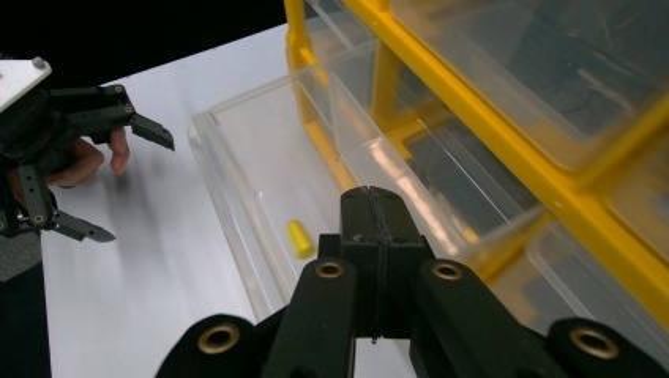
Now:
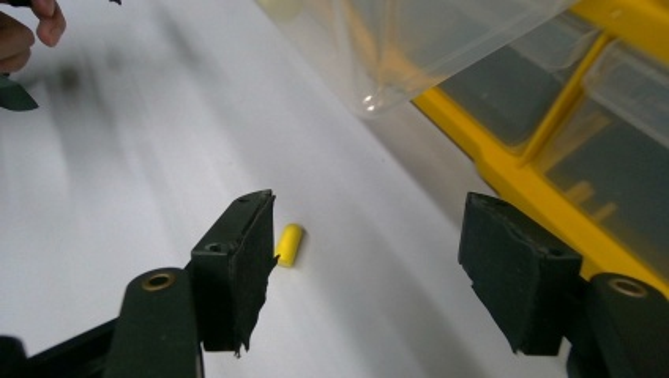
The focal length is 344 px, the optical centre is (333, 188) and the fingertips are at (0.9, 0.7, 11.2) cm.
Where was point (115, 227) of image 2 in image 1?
[157, 320]
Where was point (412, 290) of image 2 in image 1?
out of view
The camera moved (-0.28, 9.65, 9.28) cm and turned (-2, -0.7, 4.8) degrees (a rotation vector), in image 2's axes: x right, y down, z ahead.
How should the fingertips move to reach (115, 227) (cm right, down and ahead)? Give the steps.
Same point in image 1: (157, 320)
Lens distortion: small
Corrected for the turn = (157, 320) rotated by (2, 0.7, -4.8) degrees = (175, 319)
Disparity in y = 319 - 227 = 92 px
Pixels from centre = 319 - 188 = 131 px
Depth = (focal length · move down - pixels from centre · move ahead) / disparity = (344 · 9.65 - 131 · 9.28) / 92 = (3319.6 - 1215.68) / 92 = 2103.92 / 92 = 22.9 cm
Right of the camera ≈ -14.7 cm
Down from the camera ≈ 2.6 cm
Offset = (right, down, depth) - fingertips = (-14.7, 2.6, 22.9) - (0.9, 0.7, 11.2) = (-15.6, 1.9, 11.7) cm
If I closed now, would that point be between the fingertips? no
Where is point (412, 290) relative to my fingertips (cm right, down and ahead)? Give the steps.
Same point in image 1: out of view, so can't triangulate
Depth ≈ 18.4 cm
Right of the camera = (x - centre x) · depth / focal length = (412 - 333) · 18.4 / 344 = 4.2 cm
Down from the camera = (y - centre y) · depth / focal length = (290 - 188) · 18.4 / 344 = 5.5 cm
Offset = (right, down, depth) - fingertips = (4.2, 5.5, 18.4) - (0.9, 0.7, 11.2) = (3.3, 4.8, 7.2) cm
If I closed now, would that point be between the fingertips? no
